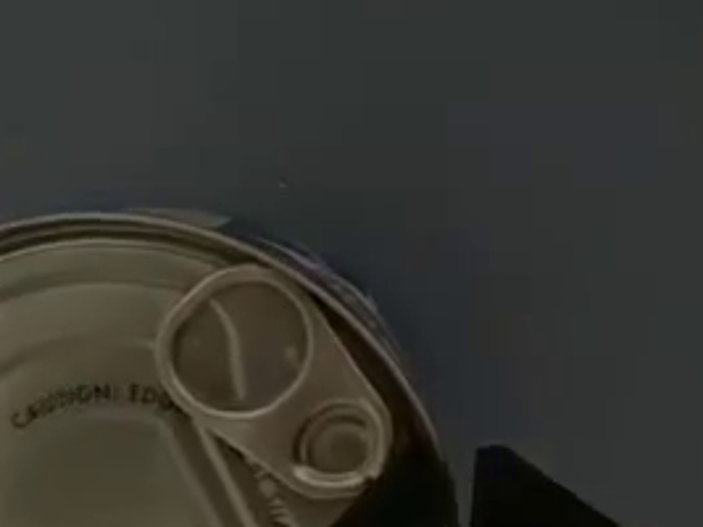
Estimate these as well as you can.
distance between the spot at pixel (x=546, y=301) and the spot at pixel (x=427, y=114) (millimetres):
32
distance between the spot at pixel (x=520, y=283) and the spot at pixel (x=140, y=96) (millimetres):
61
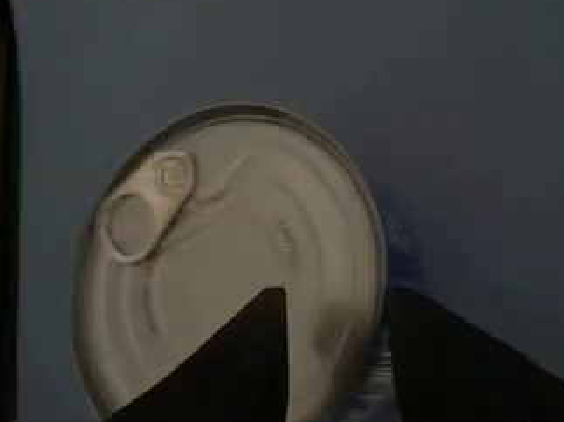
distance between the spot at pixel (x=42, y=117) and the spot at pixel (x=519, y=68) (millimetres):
173
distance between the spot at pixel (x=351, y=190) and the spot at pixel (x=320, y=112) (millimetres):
52
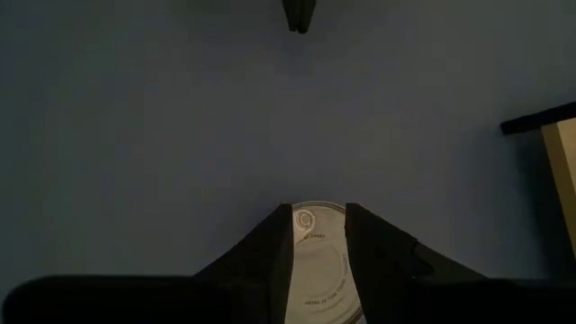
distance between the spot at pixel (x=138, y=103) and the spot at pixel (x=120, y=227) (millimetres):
85
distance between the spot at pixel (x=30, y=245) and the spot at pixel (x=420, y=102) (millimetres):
299
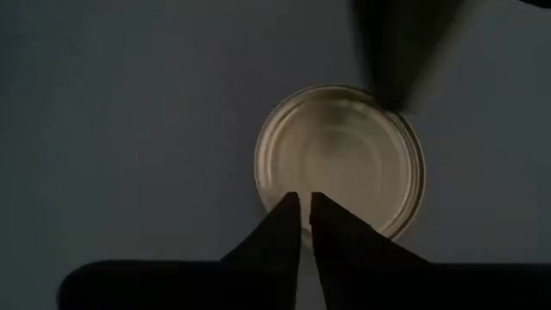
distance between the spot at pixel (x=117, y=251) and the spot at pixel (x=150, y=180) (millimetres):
42
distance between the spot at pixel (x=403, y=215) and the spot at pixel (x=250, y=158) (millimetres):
89
